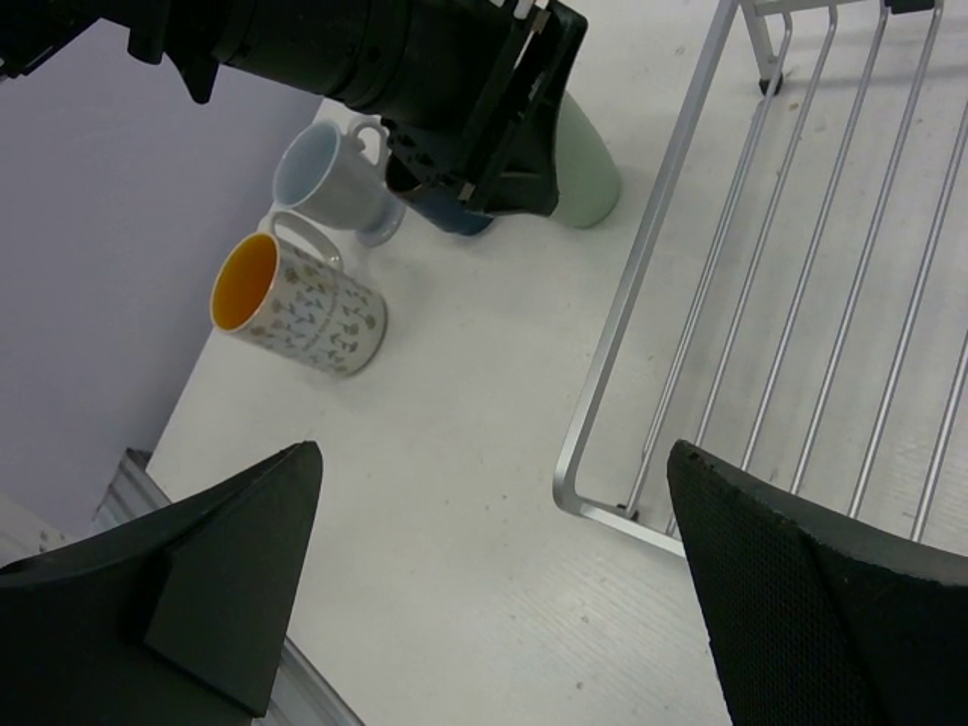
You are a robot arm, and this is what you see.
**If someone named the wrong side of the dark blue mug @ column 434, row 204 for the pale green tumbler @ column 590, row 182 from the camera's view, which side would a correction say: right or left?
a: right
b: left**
a

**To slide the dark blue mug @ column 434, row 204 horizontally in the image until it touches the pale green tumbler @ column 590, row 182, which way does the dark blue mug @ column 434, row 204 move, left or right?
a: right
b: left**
a

